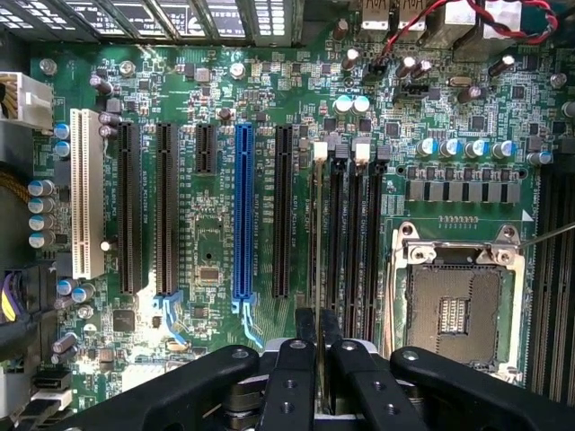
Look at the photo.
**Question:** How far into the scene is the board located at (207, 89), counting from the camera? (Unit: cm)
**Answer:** Around 18 centimeters.

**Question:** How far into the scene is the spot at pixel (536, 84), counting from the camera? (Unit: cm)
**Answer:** Around 19 centimeters.

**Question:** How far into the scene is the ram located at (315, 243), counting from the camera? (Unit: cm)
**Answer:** Around 19 centimeters.

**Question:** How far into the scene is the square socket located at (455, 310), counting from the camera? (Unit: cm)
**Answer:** Around 19 centimeters.

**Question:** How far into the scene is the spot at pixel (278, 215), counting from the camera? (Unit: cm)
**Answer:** Around 18 centimeters.

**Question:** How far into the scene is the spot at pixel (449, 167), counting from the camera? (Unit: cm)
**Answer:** Around 19 centimeters.

